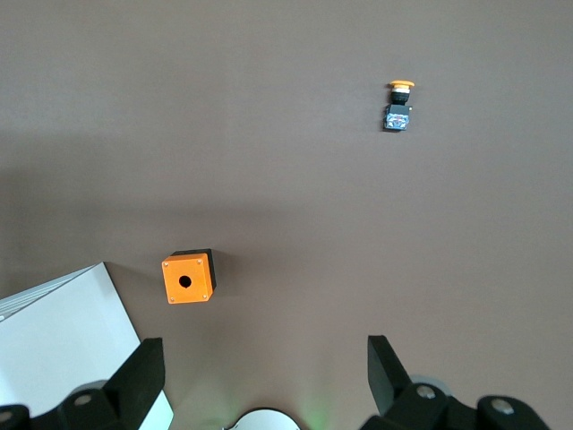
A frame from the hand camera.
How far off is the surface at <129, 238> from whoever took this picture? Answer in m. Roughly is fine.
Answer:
I'd say 0.65 m.
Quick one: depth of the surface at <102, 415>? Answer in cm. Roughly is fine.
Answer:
Around 10 cm.
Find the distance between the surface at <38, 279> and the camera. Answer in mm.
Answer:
Close to 675 mm.
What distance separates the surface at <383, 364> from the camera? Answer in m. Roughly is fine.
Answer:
About 0.12 m.
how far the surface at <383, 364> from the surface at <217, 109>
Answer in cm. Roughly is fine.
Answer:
I get 56 cm.
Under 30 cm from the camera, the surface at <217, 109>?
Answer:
no
